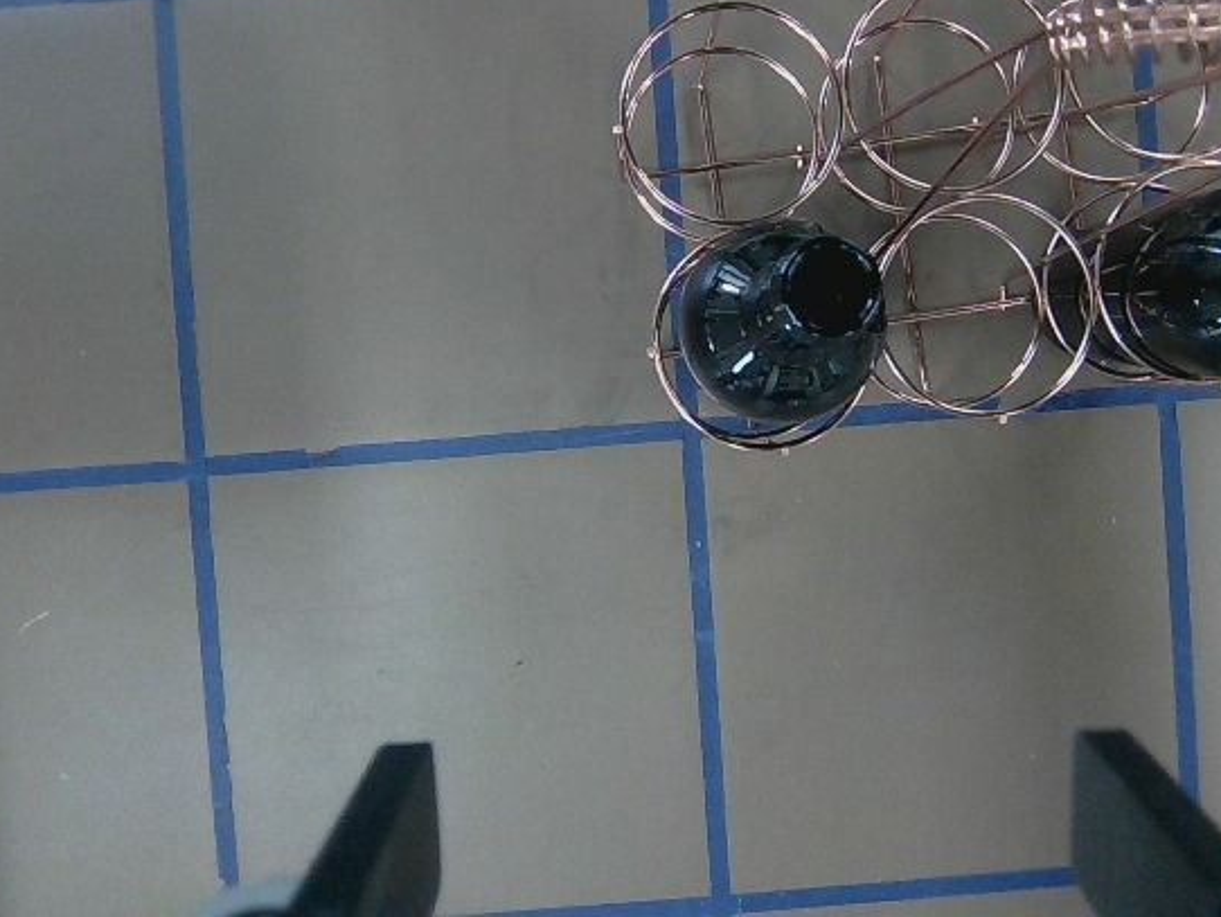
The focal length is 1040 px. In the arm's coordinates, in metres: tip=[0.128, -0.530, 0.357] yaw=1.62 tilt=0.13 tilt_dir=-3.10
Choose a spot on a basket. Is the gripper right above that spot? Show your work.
Basket: pixel (936, 129)
Where the gripper would land: (697, 521)
Error right in the image ≈ 0.121 m
Error up in the image ≈ 0.192 m
Image right, in the arm's axes = (cos(yaw), sin(yaw)) = (cos(1.62), sin(1.62)) = (-0.049, 0.999)
Image up, in the arm's axes = (-sin(yaw), cos(yaw)) = (-0.999, -0.049)
Move = error right * image right + error up * image up = 0.121 * (-0.049, 0.999) + 0.192 * (-0.999, -0.049) = (-0.198, 0.111) m
New position = tip + move = (0.128, -0.530) + (-0.198, 0.111) = (-0.070, -0.419) m
Distance to move = sqrt((-0.198)^2 + 0.111^2) = 0.227 m
Lined up (within 0.02 m)? 0.227 >= 0.02, so no
